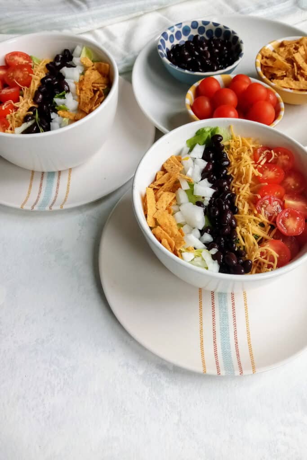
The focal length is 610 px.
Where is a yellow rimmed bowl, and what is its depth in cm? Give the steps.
Pixel: (226, 84)
Edges: (187, 92), (283, 102)
Apparent size = √((283 - 187)² + (102 - 92)²) = 97 px
True size ≈ 9.5 cm
Distance from the camera = focal length · true size / apparent size = 610 · 9.5 / 97 = 59.7 cm
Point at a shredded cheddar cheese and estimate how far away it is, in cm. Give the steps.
Pixel: (246, 205)
Edges: (232, 128), (262, 271)
Apparent size = √((262 - 232)² + (271 - 128)²) = 146 px
True size ≈ 12.2 cm
Distance from the camera = focal length · true size / apparent size = 610 · 12.2 / 146 = 51.0 cm
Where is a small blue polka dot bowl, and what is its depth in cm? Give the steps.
Pixel: (204, 36)
Edges: (158, 51), (242, 42)
Apparent size = √((242 - 158)² + (51 - 42)²) = 84 px
True size ≈ 9.1 cm
Distance from the camera = focal length · true size / apparent size = 610 · 9.1 / 84 = 66.1 cm
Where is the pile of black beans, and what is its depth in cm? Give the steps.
Pixel: (222, 211)
Edges: (212, 135), (233, 273)
Apparent size = √((233 - 212)² + (273 - 135)²) = 140 px
True size ≈ 11.4 cm
Distance from the camera = focal length · true size / apparent size = 610 · 11.4 / 140 = 49.7 cm
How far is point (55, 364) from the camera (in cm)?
50.2
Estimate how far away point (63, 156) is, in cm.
56.1
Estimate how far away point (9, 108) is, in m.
0.583
